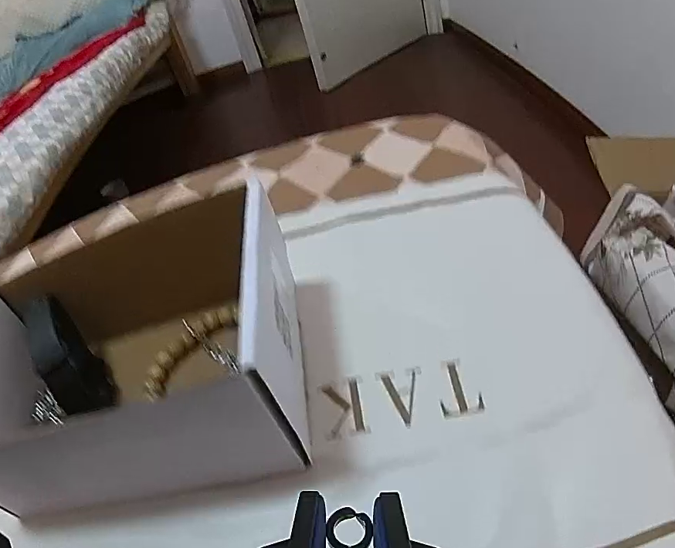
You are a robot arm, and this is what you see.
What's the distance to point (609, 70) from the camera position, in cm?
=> I'd estimate 93.8 centimeters.
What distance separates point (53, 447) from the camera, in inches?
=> It's 6.1 inches away.
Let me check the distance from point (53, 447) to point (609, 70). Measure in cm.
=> It's about 123.0 centimeters.
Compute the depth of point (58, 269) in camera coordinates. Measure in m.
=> 0.243 meters or so.
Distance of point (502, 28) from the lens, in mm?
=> 1503 millimeters.
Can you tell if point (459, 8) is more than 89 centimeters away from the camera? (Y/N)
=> Y
